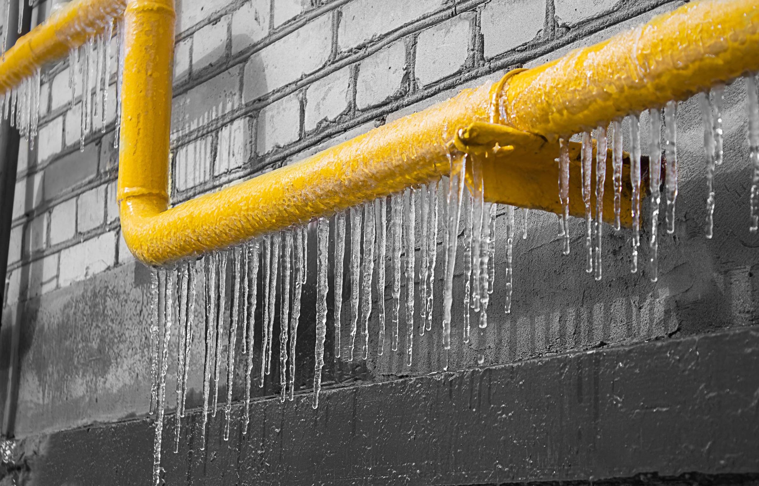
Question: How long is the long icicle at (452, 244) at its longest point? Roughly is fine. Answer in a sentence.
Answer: Taking its longest dimension, the long icicle at (452, 244) measures about 1 foot.

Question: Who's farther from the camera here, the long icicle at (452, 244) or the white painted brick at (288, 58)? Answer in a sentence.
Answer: Out of the long icicle at (452, 244) and the white painted brick at (288, 58), the one further from the camera is the white painted brick.

